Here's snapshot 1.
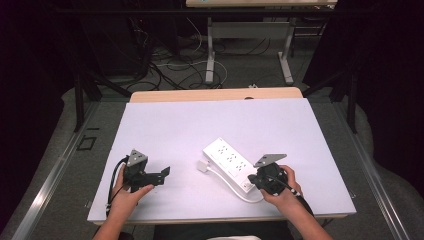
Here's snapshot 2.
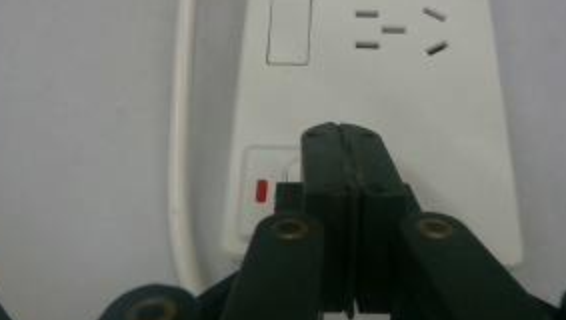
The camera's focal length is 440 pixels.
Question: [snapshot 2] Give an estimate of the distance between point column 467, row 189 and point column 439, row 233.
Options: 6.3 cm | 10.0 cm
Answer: 6.3 cm

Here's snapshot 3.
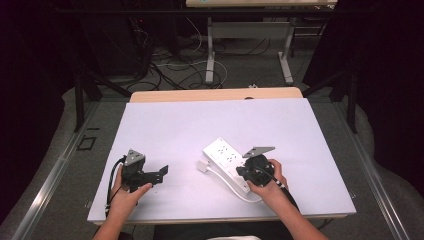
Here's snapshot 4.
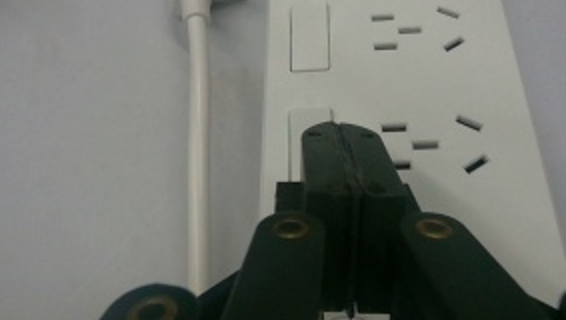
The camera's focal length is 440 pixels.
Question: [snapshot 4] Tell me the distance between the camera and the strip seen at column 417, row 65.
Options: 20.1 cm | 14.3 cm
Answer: 14.3 cm

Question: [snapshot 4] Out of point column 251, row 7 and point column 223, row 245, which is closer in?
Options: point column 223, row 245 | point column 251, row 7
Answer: point column 223, row 245

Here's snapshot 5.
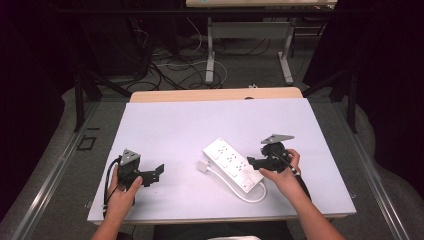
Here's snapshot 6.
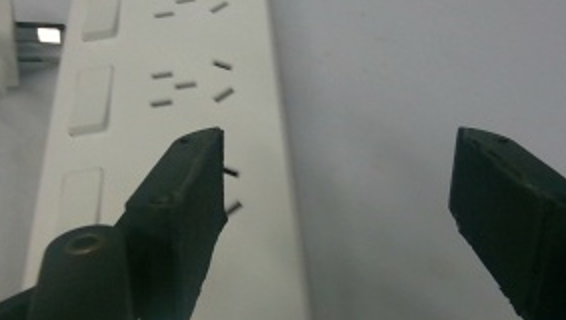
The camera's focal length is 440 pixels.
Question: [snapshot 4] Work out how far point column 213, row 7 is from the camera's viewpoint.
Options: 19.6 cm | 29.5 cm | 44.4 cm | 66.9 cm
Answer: 19.6 cm

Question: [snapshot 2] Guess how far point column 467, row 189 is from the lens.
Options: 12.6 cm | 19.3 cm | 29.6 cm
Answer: 12.6 cm

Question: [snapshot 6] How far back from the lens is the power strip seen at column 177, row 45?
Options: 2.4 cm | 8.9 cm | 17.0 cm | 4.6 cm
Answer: 17.0 cm

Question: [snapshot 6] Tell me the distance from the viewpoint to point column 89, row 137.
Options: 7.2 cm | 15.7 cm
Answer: 15.7 cm

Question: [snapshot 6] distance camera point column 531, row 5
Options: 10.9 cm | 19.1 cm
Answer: 19.1 cm

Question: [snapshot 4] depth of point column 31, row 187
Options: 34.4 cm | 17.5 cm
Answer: 17.5 cm

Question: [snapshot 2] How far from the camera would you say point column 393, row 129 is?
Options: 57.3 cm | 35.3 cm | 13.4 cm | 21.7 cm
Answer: 13.4 cm

